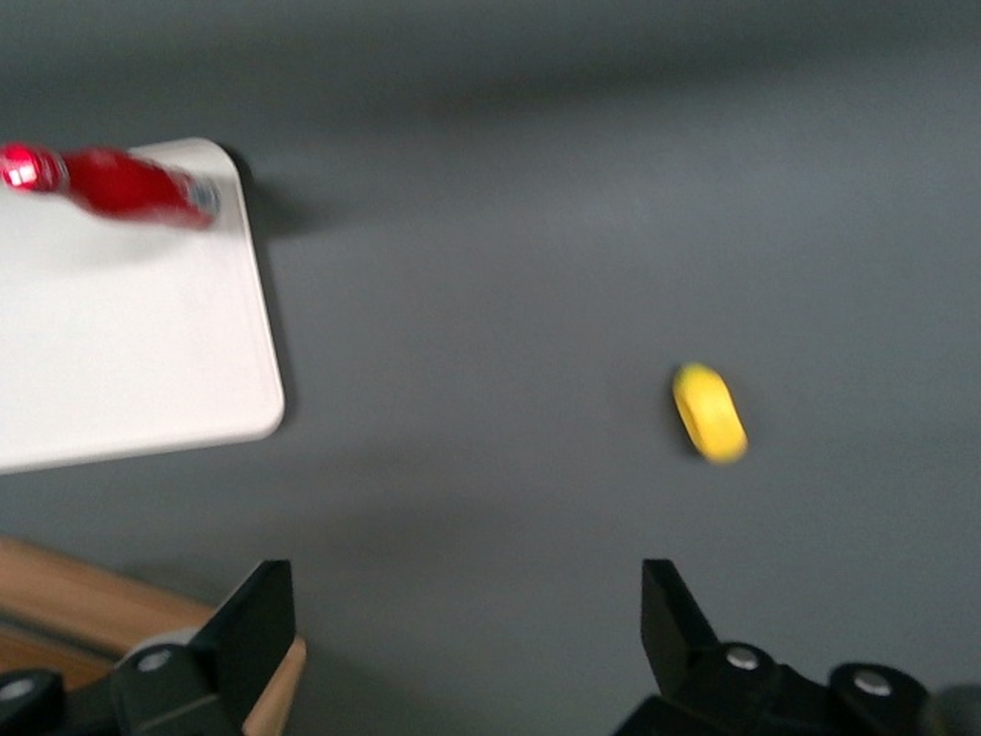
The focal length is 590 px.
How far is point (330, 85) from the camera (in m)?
0.510
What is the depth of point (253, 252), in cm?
53.4
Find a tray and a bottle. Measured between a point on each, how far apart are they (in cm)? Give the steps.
Tray: at (140, 353), depth ≈ 55.1 cm
Bottle: at (115, 181), depth ≈ 40.0 cm
Difference across the image ≈ 13.6 cm
Depth difference = 55.1 - 40.0 = 15.1 cm
Distance = √(difference across the image² + depth difference²) = √(13.6² + 15.1²) = 20.3 cm
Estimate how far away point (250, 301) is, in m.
0.540
